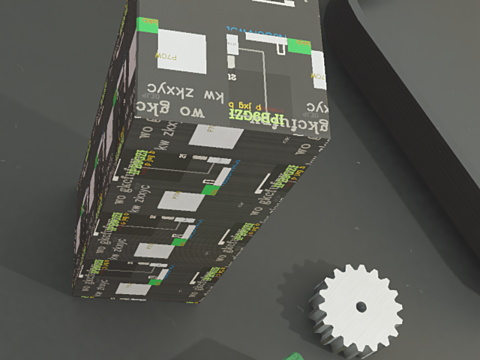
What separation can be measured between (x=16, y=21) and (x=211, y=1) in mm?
245

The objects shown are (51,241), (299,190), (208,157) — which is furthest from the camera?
(299,190)

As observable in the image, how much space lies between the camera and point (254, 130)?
294mm

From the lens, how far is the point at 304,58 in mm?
313

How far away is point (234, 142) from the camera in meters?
0.301

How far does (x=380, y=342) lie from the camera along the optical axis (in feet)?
1.560

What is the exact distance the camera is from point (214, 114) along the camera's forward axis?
29.1 centimetres

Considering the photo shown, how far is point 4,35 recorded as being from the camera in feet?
1.681

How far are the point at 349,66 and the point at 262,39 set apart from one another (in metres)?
0.269

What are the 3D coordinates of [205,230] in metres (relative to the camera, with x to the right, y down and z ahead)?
(-0.015, 0.023, 0.376)

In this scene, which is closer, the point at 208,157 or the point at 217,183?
the point at 208,157

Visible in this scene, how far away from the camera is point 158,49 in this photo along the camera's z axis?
296 millimetres

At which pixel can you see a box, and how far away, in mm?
(196,142), 300 mm

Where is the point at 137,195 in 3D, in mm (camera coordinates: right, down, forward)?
(-41, 6, 339)

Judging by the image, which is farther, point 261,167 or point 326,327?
point 326,327

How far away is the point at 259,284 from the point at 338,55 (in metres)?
0.179

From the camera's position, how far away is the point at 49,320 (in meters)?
0.446

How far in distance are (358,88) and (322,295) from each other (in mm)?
163
